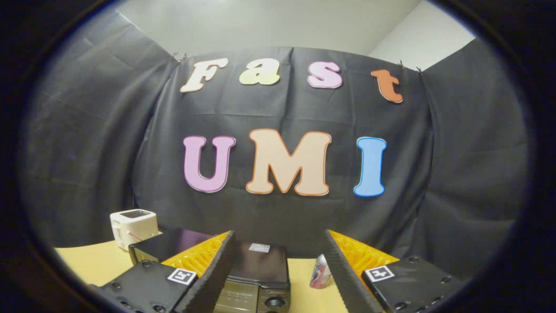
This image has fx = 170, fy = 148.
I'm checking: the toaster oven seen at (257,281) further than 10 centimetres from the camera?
Yes.

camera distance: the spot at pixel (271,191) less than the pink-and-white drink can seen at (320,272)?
No.

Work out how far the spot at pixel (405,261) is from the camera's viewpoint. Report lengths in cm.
5.7 centimetres.

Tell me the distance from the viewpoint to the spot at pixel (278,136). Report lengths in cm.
72.4 centimetres.

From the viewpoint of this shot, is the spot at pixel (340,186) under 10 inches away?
No.

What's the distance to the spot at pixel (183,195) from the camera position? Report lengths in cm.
75.0 centimetres.

